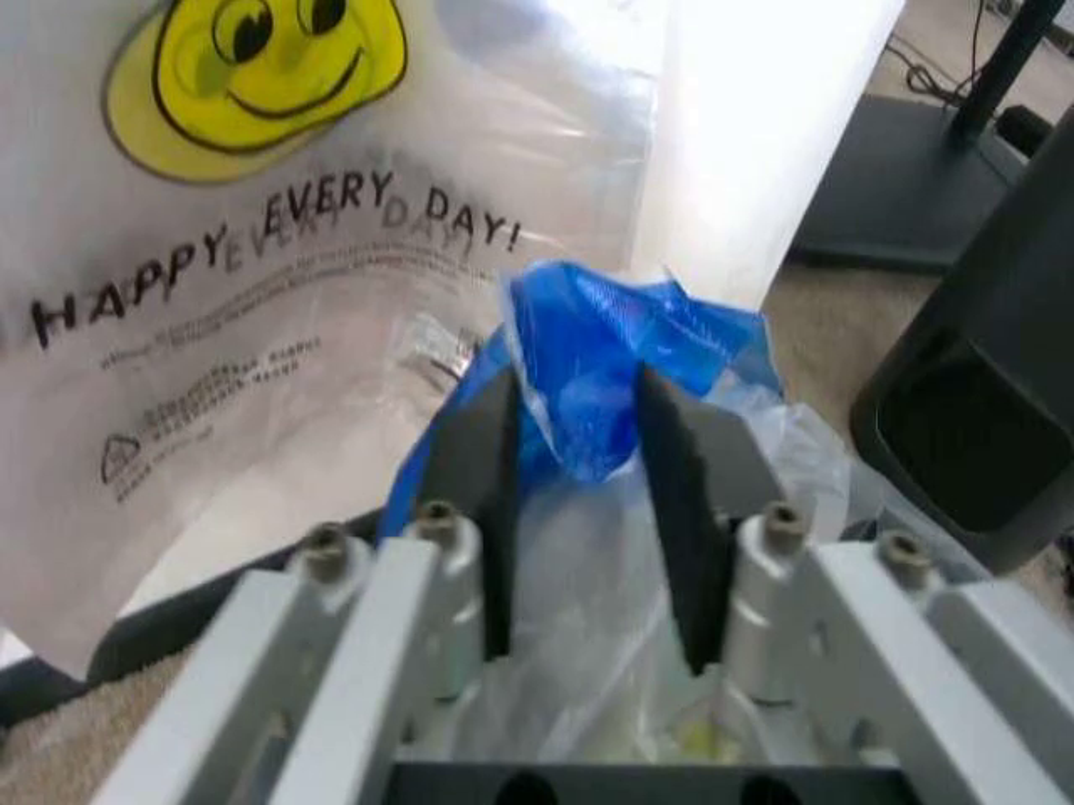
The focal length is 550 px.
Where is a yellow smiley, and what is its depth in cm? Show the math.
Pixel: (222, 84)
Opposite edges: (104, 90), (388, 90)
Apparent size = 388 − 104 = 284 px
Physical size ≈ 10.3 cm
Depth = focal length × physical size ÷ apparent size = 550 × 10.3 ÷ 284 = 19.9 cm
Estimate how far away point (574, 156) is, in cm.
23.1
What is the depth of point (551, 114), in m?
0.223
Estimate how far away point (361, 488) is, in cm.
44.3
